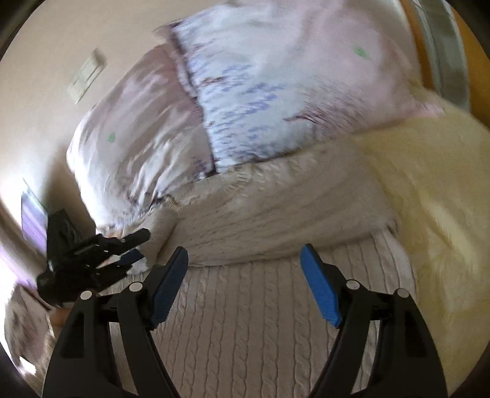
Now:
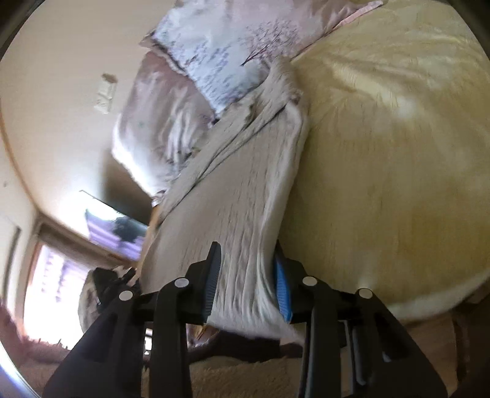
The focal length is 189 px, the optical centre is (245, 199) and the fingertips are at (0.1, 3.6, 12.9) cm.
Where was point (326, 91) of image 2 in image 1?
[422, 228]
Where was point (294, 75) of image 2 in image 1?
[379, 184]
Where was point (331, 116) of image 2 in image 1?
[431, 274]
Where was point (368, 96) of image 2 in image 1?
[463, 260]
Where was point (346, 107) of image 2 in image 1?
[446, 268]
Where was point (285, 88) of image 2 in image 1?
[380, 206]
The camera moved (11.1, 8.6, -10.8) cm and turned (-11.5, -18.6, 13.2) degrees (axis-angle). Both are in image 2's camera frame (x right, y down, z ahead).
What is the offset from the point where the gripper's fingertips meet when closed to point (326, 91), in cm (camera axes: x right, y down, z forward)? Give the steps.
In image 1: (422, 228)
Lens distortion: too large to triangulate
Estimated depth ≈ 16.9 cm
Right of the camera ≈ 8.9 cm
Down from the camera ≈ -11.8 cm
From the fingertips = (right, down, depth) - fingertips = (8.9, -11.8, 16.9) - (0.1, 3.6, 12.9) = (8.8, -15.4, 4.0) cm
Between the fingers? no
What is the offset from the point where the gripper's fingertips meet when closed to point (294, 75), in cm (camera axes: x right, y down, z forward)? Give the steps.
In image 1: (379, 184)
Lens distortion: too large to triangulate
Estimated depth ≈ 21.7 cm
Right of the camera ≈ 6.9 cm
Down from the camera ≈ -17.4 cm
From the fingertips = (right, down, depth) - fingertips = (6.9, -17.4, 21.7) - (0.1, 3.6, 12.9) = (6.8, -21.0, 8.8) cm
Between the fingers? no
